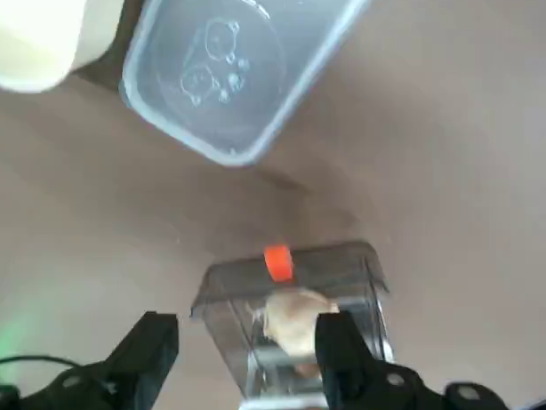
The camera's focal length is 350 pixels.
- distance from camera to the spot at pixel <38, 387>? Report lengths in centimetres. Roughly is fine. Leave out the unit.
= 48
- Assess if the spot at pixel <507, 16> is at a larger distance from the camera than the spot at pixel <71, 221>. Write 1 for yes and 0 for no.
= 0
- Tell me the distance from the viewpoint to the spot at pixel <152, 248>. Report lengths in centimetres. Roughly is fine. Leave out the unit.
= 33
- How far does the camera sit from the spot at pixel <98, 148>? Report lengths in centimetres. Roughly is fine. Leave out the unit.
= 27
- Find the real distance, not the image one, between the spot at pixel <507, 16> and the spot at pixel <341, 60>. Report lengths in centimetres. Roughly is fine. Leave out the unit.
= 10
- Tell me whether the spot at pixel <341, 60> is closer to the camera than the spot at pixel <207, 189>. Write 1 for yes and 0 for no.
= 1
